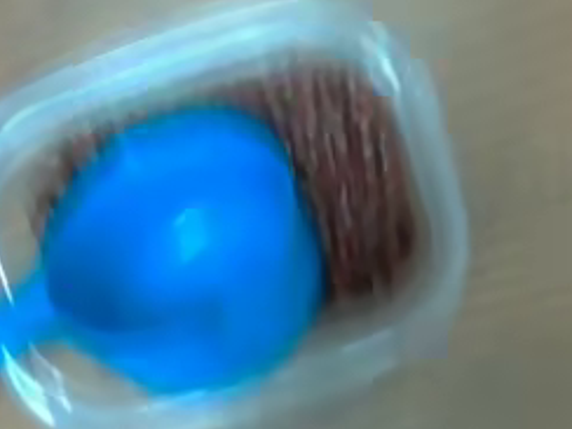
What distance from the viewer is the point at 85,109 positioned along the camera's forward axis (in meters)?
0.283

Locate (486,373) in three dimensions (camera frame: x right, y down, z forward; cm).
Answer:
(8.4, 6.7, 31.4)

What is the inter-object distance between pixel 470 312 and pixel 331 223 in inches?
3.22

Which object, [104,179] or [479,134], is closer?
[104,179]

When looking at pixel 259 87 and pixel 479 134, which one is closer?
pixel 259 87

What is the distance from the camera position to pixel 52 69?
0.315 meters

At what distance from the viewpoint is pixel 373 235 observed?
26.8 cm

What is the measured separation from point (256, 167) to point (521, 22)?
13.2 cm

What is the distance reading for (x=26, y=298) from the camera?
0.237 metres

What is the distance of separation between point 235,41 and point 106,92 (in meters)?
0.054

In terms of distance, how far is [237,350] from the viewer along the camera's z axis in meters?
0.223

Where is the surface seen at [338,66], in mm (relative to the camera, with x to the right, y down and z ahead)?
(19, -53, 277)

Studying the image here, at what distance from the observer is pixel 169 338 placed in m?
0.216

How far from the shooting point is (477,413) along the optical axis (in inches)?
12.40

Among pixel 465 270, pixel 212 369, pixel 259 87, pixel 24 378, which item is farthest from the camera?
pixel 465 270

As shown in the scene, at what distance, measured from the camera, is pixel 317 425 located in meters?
0.318

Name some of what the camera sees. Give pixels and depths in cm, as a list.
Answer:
- scoop [184,256]: 27.3 cm
- tub [446,235]: 27.8 cm

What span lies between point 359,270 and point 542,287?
91mm
